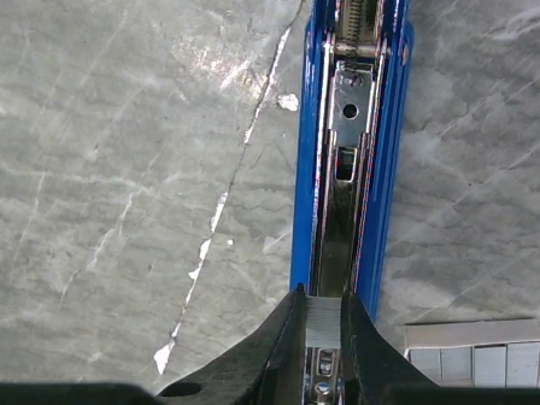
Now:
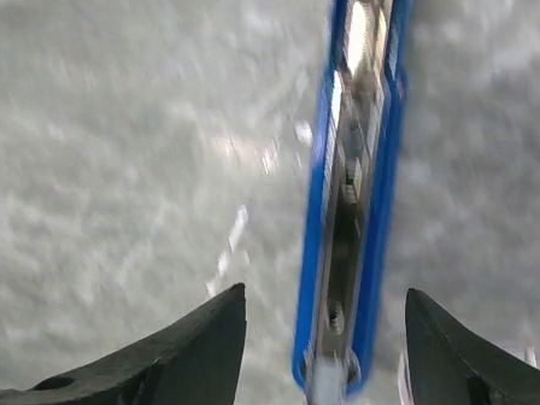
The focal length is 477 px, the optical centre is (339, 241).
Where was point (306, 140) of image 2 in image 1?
[292, 111]
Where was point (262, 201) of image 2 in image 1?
[243, 181]
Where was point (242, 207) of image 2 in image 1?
[222, 189]
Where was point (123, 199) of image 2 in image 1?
[85, 182]
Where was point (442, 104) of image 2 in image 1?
[457, 67]
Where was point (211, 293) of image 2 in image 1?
[196, 282]
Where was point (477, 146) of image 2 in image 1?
[497, 117]
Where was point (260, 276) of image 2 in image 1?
[248, 263]
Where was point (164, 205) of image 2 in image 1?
[132, 188]
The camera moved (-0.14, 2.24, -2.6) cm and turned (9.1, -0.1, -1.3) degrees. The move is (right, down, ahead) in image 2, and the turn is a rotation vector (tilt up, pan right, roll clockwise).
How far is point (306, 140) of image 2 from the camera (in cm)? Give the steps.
Same point in image 1: (292, 111)
Lens distortion: small
Without the rotation = (292, 111) rotated by (-9.1, 0.1, 1.3) degrees = (296, 189)
Parallax in y = 189 − 140 = 49 px
Pixels from centre = 189 − 241 = -52 px
Depth = (focal length × move down − pixels from centre × move ahead) / parallax = (477 × 2.24 − (-52) × (-2.6)) / 49 = (1068.48 − 135.2) / 49 = 933.28 / 49 = 19.0 cm
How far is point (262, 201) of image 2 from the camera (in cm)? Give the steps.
Same point in image 1: (243, 181)
Lens distortion: small
Without the rotation = (243, 181) rotated by (-9.1, 0.1, 1.3) degrees = (245, 255)
Parallax in y = 255 − 201 = 54 px
Pixels from centre = 255 − 241 = 14 px
Depth = (focal length × move down − pixels from centre × move ahead) / parallax = (477 × 2.24 − 14 × (-2.6)) / 54 = (1068.48 − (-36.4)) / 54 = 1104.88 / 54 = 20.5 cm
